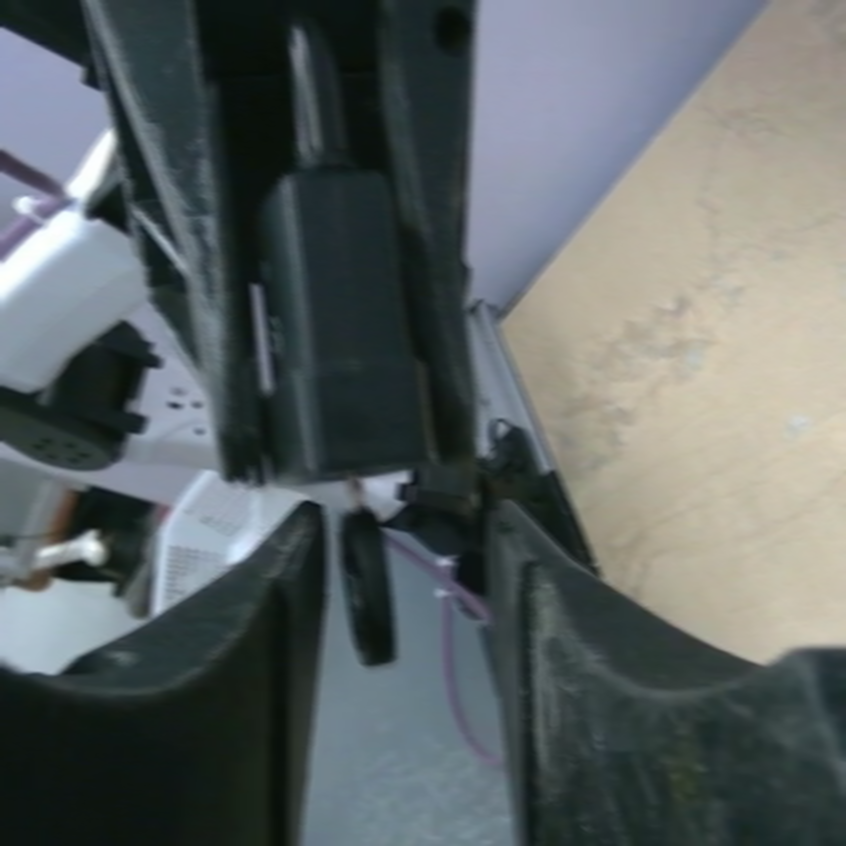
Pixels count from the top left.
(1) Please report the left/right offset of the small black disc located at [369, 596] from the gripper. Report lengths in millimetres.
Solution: 6 mm left.
